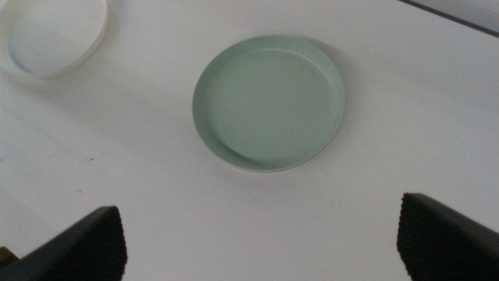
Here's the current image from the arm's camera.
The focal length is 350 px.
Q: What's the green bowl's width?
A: Something like 18.5cm.
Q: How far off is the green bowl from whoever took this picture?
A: Roughly 43.9cm.
